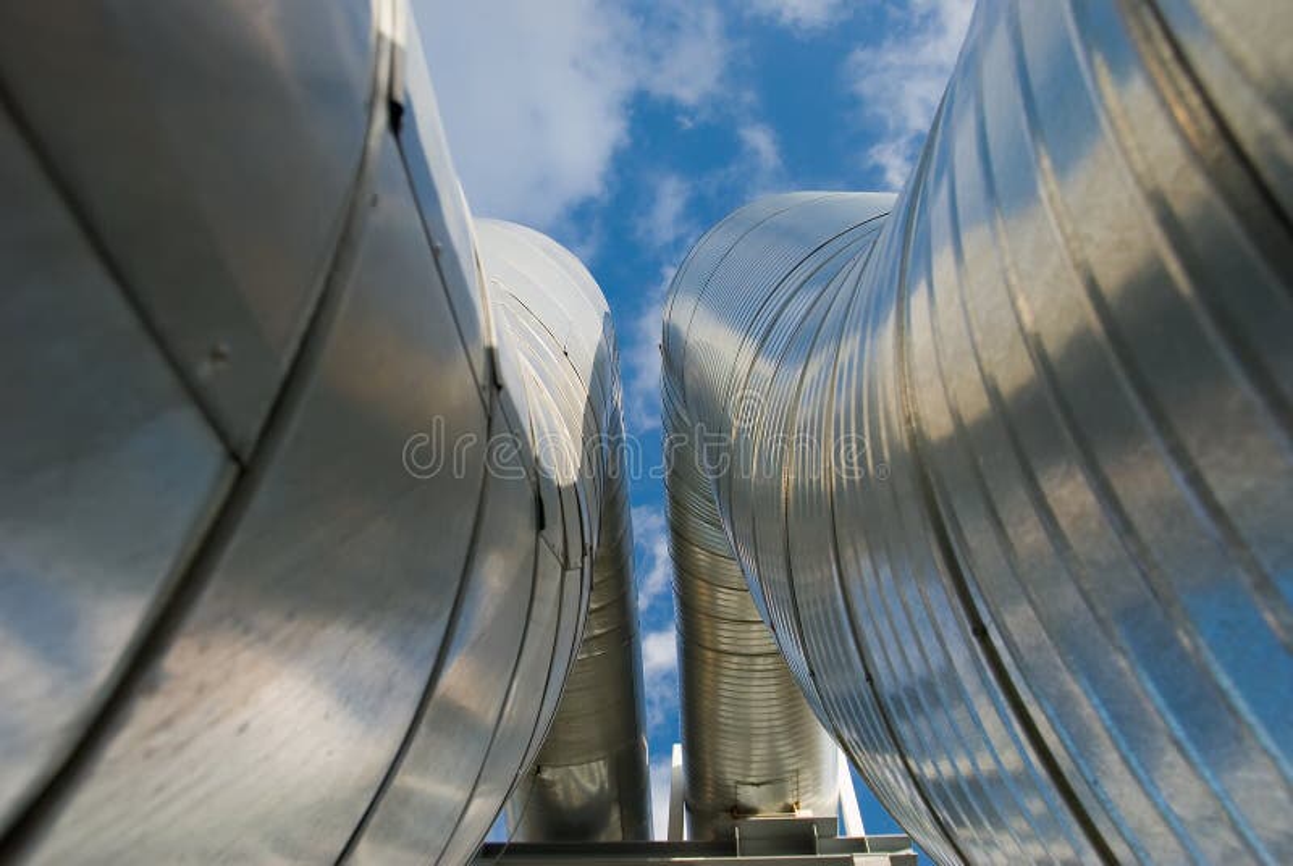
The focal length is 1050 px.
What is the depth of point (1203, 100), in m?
1.704
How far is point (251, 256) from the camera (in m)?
1.651
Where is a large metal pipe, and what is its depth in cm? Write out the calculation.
Position in the image: (608, 651)
Endpoints: (555, 244), (603, 840)
Span in pixels = √((603 - 555)² + (840 - 244)²) = 598 px
True span ≈ 270.0 cm
Distance from the camera = focal length × true span / span in pixels = 1050 × 270.0 / 598 = 474.1 cm
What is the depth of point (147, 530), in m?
1.611
